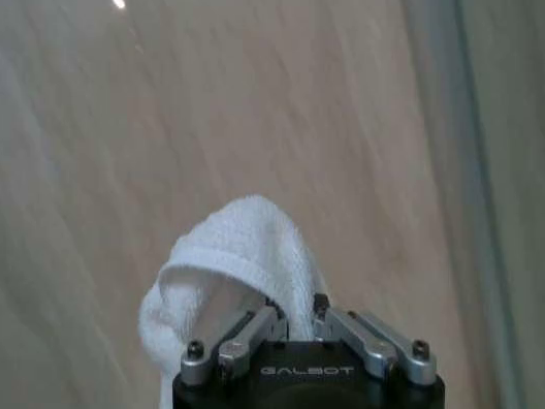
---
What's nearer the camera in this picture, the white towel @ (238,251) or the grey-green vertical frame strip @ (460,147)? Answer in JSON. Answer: {"estimate": "white towel"}
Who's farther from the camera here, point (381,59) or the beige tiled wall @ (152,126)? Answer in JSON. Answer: {"estimate": "point (381,59)"}
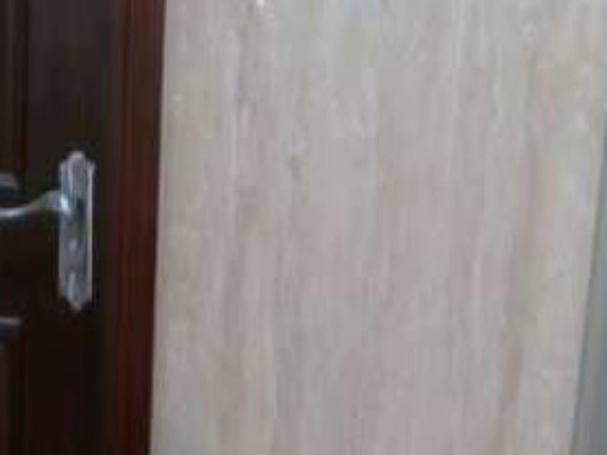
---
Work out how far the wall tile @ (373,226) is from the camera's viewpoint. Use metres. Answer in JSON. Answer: {"estimate_m": 0.818}
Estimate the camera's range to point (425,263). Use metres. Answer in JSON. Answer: {"estimate_m": 0.823}
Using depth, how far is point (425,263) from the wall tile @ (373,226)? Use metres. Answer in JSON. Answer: {"estimate_m": 0.069}
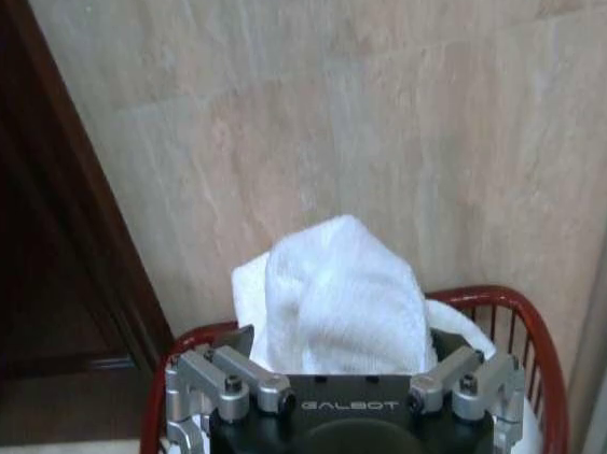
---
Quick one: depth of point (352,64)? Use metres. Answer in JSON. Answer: {"estimate_m": 0.296}
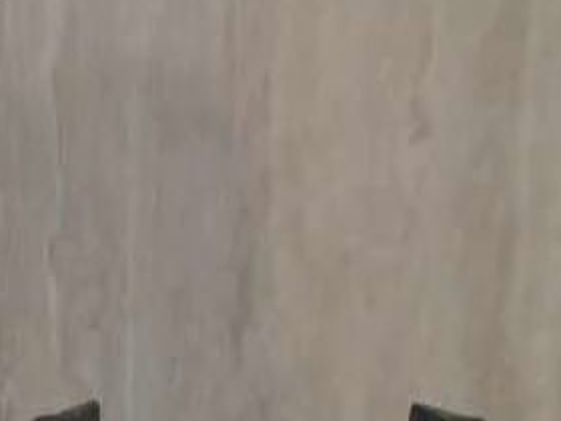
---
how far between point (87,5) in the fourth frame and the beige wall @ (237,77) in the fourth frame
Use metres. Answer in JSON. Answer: {"estimate_m": 0.090}
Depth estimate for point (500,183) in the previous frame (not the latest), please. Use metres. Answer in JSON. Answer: {"estimate_m": 0.326}
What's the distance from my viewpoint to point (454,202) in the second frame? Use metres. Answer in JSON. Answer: {"estimate_m": 0.823}
